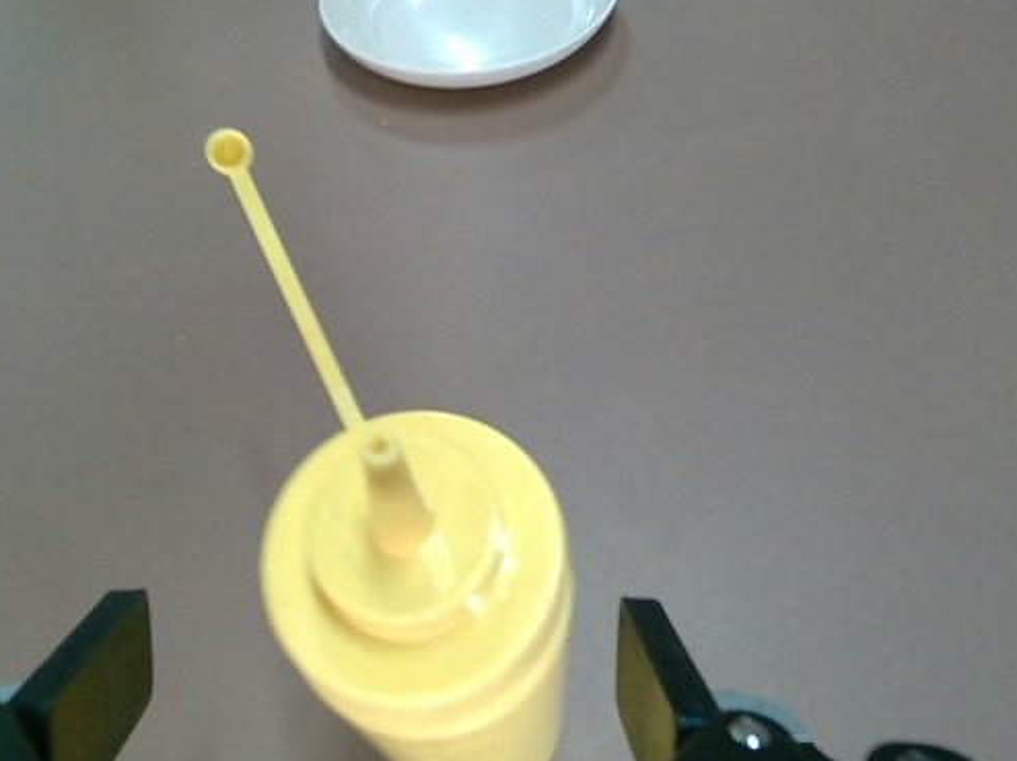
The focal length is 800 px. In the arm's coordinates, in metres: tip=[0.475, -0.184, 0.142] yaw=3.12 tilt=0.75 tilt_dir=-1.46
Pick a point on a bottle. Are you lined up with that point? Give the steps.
Bottle: at (423, 618)
Where the gripper would land if lowered straight down: (391, 615)
Offset right in the picture ≈ 0.009 m
Offset up in the picture ≈ -0.008 m
Picture right, in the arm's axes = (cos(yaw), sin(yaw)) = (cos(3.12), sin(3.12)) = (-1.000, 0.022)
Picture up, in the arm's axes = (-sin(yaw), cos(yaw)) = (-0.022, -1.000)
Move = offset right × picture right + offset up × picture up = 0.009 × (-1.000, 0.022) + (-0.008) × (-0.022, -1.000) = (-0.009, 0.008) m
Target = tip + move = (0.475, -0.184) + (-0.009, 0.008) = (0.466, -0.176) m
Distance to move = √((-0.009)² + 0.008²) = 0.012 m
Lined up (within 0.02 m)? 0.012 < 0.02, so yes
